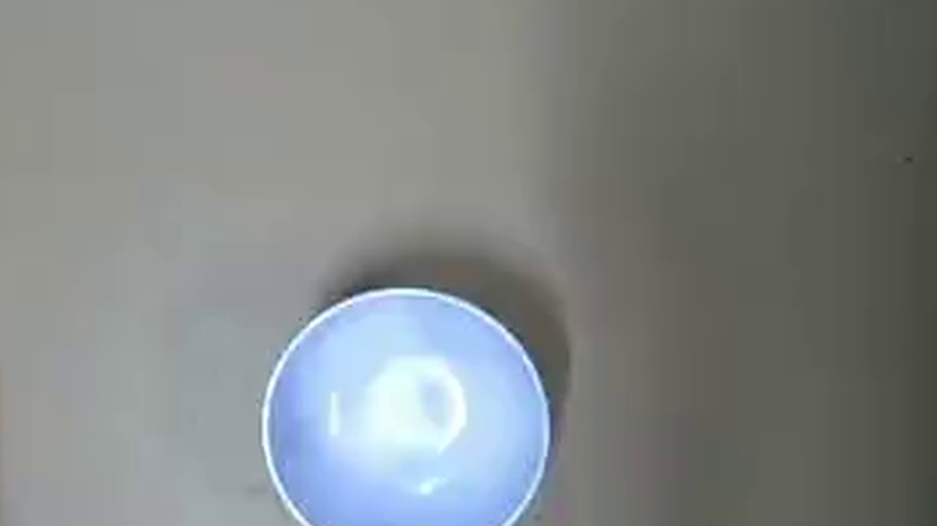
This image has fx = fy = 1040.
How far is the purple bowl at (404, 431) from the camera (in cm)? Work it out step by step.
Actual size ≈ 14.0 cm
Edge pixels: (262, 429), (551, 429)
Size in pixels = 551 - 262 = 289 px
Depth = focal length · actual size / size in pixels = 1040 · 14.0 / 289 = 50.4 cm
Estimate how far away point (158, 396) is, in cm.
53.8
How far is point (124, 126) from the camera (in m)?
0.511
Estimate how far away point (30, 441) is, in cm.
54.4
